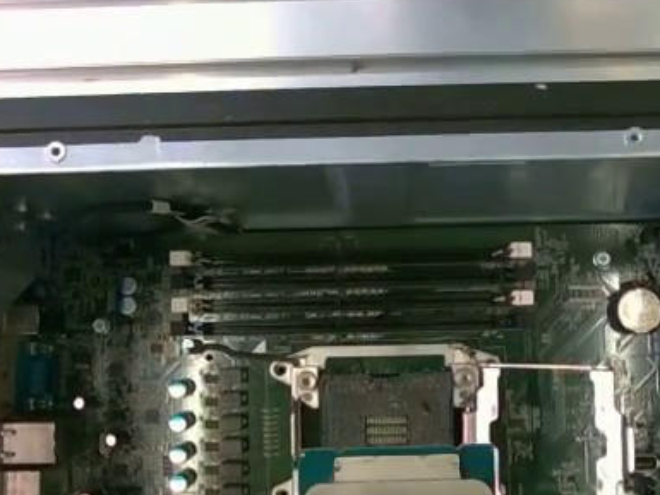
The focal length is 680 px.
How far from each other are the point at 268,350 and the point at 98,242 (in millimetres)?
93

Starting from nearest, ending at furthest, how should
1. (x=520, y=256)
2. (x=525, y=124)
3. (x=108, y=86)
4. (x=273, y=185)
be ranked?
(x=525, y=124), (x=273, y=185), (x=520, y=256), (x=108, y=86)

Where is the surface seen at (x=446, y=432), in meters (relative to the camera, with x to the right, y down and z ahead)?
(0.051, 0.081, 0.293)

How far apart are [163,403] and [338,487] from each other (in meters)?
0.174

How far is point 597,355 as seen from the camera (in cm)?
29.7

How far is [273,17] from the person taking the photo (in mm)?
348

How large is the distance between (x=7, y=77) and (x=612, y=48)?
0.991 feet

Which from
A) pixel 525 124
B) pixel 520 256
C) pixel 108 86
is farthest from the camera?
pixel 108 86

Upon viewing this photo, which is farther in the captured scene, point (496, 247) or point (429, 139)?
point (496, 247)

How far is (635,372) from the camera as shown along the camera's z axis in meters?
0.296

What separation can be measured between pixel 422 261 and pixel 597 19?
0.153 metres

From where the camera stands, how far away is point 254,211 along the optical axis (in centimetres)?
30.3

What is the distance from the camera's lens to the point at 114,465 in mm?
304

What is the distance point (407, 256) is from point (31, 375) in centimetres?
17.5

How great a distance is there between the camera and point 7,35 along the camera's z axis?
13.93 inches

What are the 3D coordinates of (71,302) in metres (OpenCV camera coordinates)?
(-0.118, 0.025, 0.315)

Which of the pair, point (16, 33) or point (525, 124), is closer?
point (525, 124)

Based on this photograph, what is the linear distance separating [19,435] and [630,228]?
10.96 inches

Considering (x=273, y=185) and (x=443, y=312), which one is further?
(x=443, y=312)

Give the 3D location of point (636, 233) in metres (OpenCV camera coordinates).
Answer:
(0.139, -0.006, 0.303)

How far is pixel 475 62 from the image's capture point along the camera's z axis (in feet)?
1.110

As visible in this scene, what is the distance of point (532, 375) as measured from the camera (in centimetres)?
29.8

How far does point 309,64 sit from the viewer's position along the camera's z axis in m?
0.344
